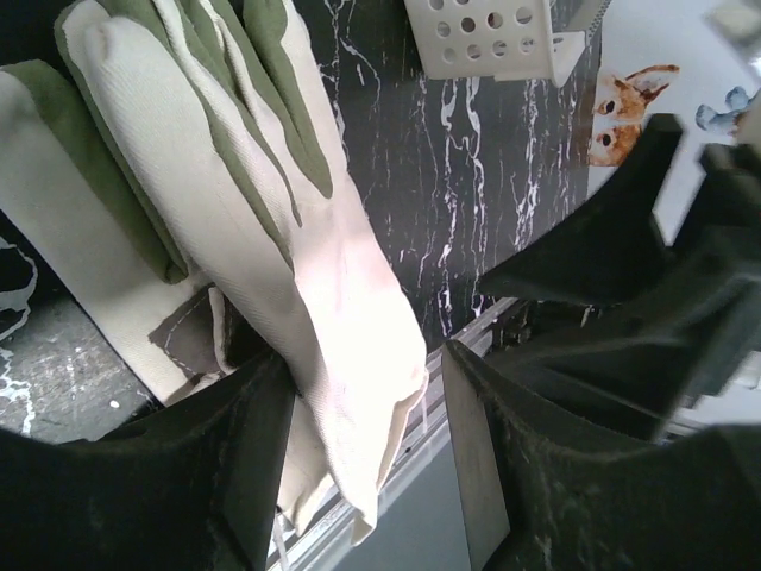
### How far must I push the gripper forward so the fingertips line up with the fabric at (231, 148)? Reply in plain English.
4.1 cm forward.

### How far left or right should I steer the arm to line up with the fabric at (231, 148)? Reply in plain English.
Approximately 4.2 cm to the left.

